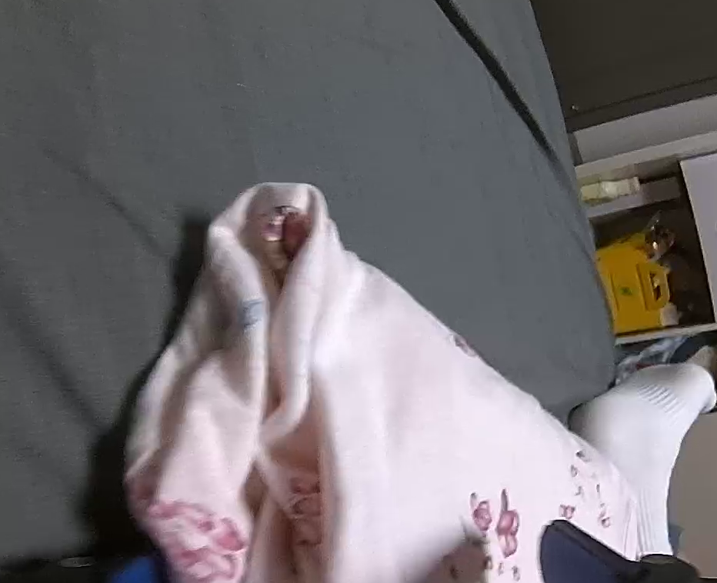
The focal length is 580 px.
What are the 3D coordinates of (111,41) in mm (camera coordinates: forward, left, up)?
(142, 68, 73)

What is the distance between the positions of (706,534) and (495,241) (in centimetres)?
170.4

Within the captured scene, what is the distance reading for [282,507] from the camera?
0.364ft

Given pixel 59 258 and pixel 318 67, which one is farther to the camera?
pixel 318 67

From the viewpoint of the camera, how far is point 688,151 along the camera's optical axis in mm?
1424

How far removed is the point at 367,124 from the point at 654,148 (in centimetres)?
153.9

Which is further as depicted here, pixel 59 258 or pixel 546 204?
pixel 546 204

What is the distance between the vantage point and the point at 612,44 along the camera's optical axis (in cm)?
191.9

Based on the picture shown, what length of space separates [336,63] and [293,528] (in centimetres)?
18.1

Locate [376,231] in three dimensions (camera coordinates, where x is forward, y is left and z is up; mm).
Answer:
(215, -7, 23)

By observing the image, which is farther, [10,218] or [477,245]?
[477,245]

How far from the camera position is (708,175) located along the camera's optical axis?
1439 millimetres

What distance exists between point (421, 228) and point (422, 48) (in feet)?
0.385

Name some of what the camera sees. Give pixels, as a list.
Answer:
- floral garment [369,471]

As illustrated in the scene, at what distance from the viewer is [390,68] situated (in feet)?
0.841

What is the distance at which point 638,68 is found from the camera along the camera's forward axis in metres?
1.869

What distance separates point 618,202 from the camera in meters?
1.662

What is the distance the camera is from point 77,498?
109 mm
